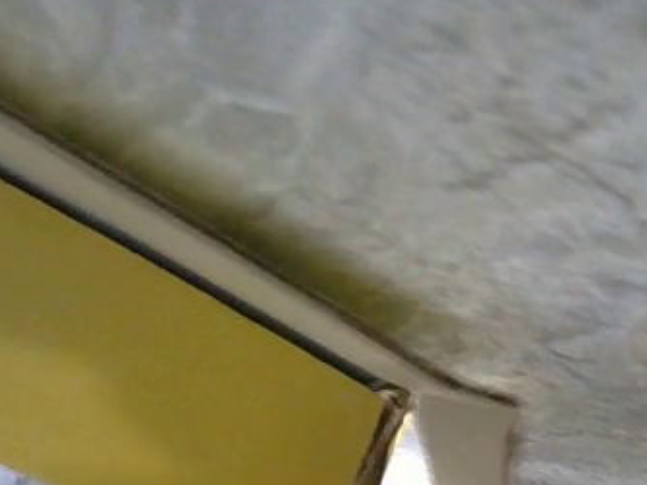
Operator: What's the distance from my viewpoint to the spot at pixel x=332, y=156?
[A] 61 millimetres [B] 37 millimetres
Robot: A
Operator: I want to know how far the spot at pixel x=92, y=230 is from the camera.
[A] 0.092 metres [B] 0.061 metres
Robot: A
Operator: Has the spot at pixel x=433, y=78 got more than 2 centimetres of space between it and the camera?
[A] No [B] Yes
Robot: B
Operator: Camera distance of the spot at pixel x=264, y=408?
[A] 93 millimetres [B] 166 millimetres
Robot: A
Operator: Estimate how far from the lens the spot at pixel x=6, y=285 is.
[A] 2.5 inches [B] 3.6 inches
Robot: B
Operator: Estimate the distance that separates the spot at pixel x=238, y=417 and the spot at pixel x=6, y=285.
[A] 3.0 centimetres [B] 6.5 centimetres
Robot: A
